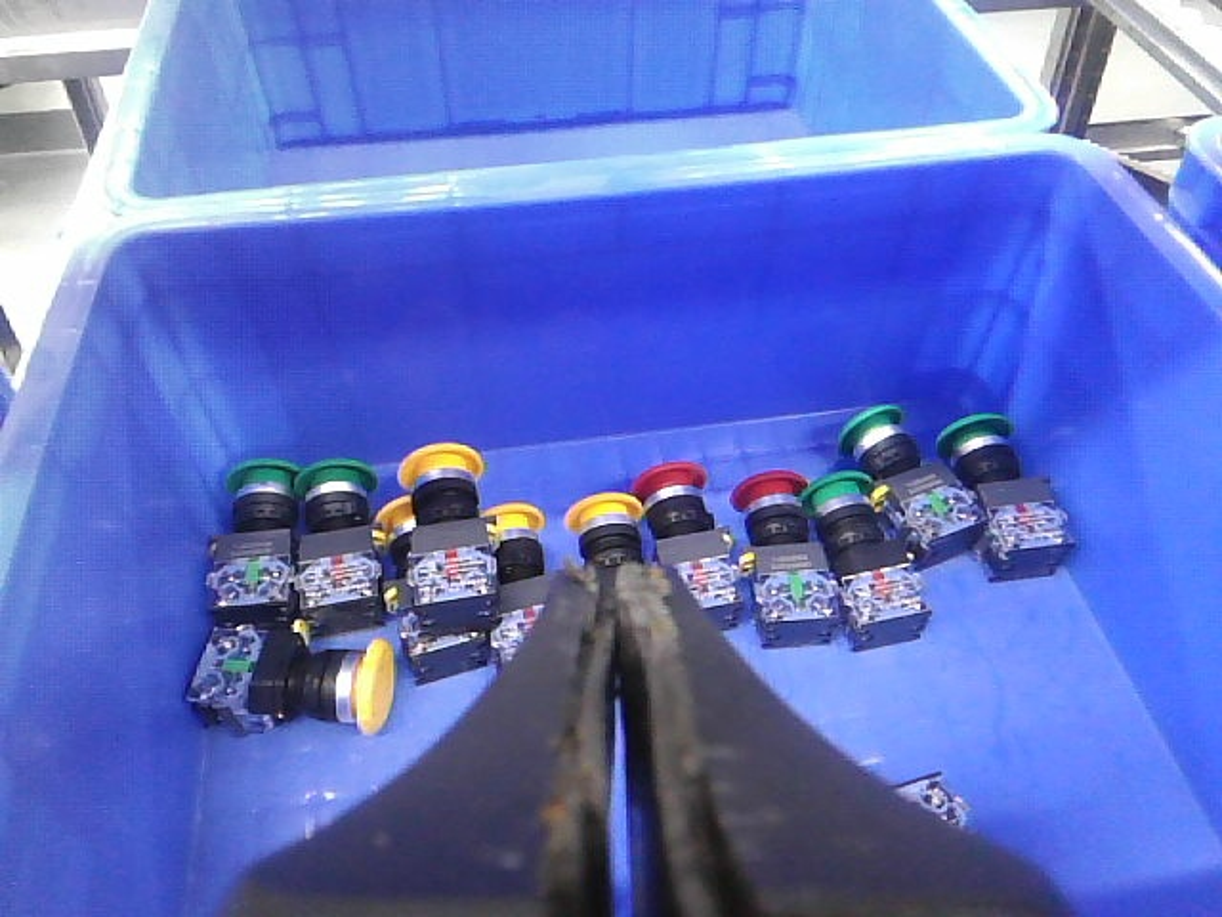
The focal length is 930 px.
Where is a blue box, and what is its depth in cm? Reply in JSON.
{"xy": [260, 104], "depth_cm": 64.2}
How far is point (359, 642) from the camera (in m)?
0.413
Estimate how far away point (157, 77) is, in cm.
45.3
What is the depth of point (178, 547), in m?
0.390
